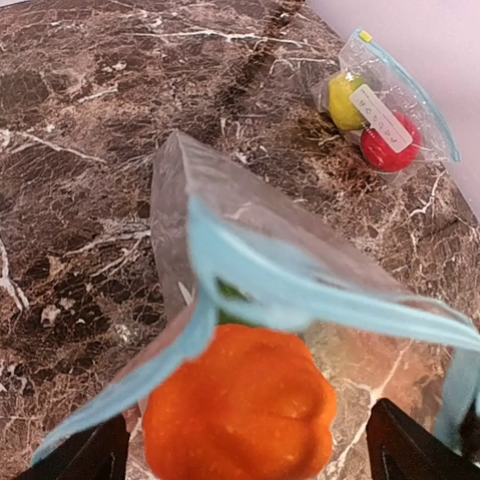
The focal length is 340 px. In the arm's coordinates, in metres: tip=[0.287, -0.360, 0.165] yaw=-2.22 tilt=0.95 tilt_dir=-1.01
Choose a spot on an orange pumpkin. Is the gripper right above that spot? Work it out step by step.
Orange pumpkin: pixel (246, 412)
Where the gripper would land: (240, 421)
Error right in the image ≈ 0.003 m
Error up in the image ≈ 0.003 m
Image right, in the arm's axes = (cos(yaw), sin(yaw)) = (cos(-2.22), sin(-2.22)) = (-0.605, -0.797)
Image up, in the arm's axes = (-sin(yaw), cos(yaw)) = (0.797, -0.605)
Move = error right × image right + error up × image up = 0.003 × (-0.605, -0.797) + 0.003 × (0.797, -0.605) = (0.001, -0.004) m
Target = tip + move = (0.287, -0.360) + (0.001, -0.004) = (0.288, -0.364) m
Distance to move = √(0.001² + (-0.004)²) = 0.004 m
Lined up (within 0.02 m)? 0.004 < 0.02, so yes
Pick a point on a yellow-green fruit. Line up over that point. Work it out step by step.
Yellow-green fruit: pixel (346, 116)
Where the gripper would land: (240, 421)
Error right in the image ≈ 0.185 m
Error up in the image ≈ 0.302 m
Image right, in the arm's axes = (cos(yaw), sin(yaw)) = (cos(-2.22), sin(-2.22)) = (-0.605, -0.797)
Image up, in the arm's axes = (-sin(yaw), cos(yaw)) = (0.797, -0.605)
Move = error right × image right + error up × image up = 0.185 × (-0.605, -0.797) + 0.302 × (0.797, -0.605) = (0.129, -0.330) m
Target = tip + move = (0.287, -0.360) + (0.129, -0.330) = (0.416, -0.690) m
Distance to move = √(0.129² + (-0.330)²) = 0.354 m
Already lined up (within 0.02 m)? 0.354 ≥ 0.02, so no
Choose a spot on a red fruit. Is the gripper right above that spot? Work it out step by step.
Red fruit: pixel (380, 154)
Where the gripper would land: (240, 421)
Error right in the image ≈ 0.232 m
Error up in the image ≈ 0.263 m
Image right, in the arm's axes = (cos(yaw), sin(yaw)) = (cos(-2.22), sin(-2.22)) = (-0.605, -0.797)
Image up, in the arm's axes = (-sin(yaw), cos(yaw)) = (0.797, -0.605)
Move = error right × image right + error up × image up = 0.232 × (-0.605, -0.797) + 0.263 × (0.797, -0.605) = (0.069, -0.344) m
Target = tip + move = (0.287, -0.360) + (0.069, -0.344) = (0.356, -0.704) m
Distance to move = √(0.069² + (-0.344)²) = 0.351 m
Lined up (within 0.02 m)? 0.351 ≥ 0.02, so no
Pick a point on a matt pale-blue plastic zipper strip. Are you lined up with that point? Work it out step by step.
Matt pale-blue plastic zipper strip: pixel (371, 44)
Where the gripper would land: (240, 421)
Error right in the image ≈ 0.178 m
Error up in the image ≈ 0.354 m
Image right, in the arm's axes = (cos(yaw), sin(yaw)) = (cos(-2.22), sin(-2.22)) = (-0.605, -0.797)
Image up, in the arm's axes = (-sin(yaw), cos(yaw)) = (0.797, -0.605)
Move = error right × image right + error up × image up = 0.178 × (-0.605, -0.797) + 0.354 × (0.797, -0.605) = (0.174, -0.356) m
Target = tip + move = (0.287, -0.360) + (0.174, -0.356) = (0.461, -0.716) m
Distance to move = √(0.174² + (-0.356)²) = 0.396 m
Lined up (within 0.02 m)? 0.396 ≥ 0.02, so no
